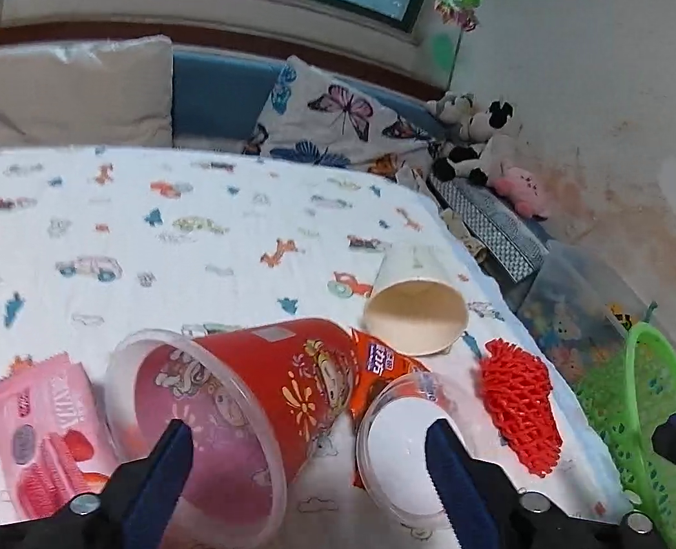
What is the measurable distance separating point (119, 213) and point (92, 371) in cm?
18.4

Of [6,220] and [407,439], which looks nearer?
[407,439]

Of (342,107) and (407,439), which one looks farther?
(342,107)

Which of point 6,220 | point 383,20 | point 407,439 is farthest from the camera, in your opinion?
point 383,20

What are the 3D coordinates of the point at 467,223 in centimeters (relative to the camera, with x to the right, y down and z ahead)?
(41.4, -16.9, 122.9)

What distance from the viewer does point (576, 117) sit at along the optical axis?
42.53 inches

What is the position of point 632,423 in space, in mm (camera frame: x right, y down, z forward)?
(262, 118, 260)

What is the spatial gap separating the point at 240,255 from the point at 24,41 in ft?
4.635

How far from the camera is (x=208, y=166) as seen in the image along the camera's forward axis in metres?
0.458

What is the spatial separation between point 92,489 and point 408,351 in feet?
0.788

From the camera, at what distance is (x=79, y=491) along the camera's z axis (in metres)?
0.116

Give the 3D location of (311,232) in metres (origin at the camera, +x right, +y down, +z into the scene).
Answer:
(-0.026, -0.043, 0.404)

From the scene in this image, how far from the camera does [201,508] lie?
0.138 meters

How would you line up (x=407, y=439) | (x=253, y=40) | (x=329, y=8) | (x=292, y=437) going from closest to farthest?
(x=292, y=437)
(x=407, y=439)
(x=253, y=40)
(x=329, y=8)

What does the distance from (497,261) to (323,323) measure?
101.4cm

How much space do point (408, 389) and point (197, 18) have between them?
1805 millimetres

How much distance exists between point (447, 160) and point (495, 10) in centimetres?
79.1

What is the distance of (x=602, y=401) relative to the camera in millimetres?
310

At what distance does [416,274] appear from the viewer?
27.7cm

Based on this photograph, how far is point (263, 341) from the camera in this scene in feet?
0.506

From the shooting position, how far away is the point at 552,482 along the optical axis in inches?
9.51

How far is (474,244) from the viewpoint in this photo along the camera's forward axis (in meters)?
1.160

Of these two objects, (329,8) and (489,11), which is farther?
(329,8)
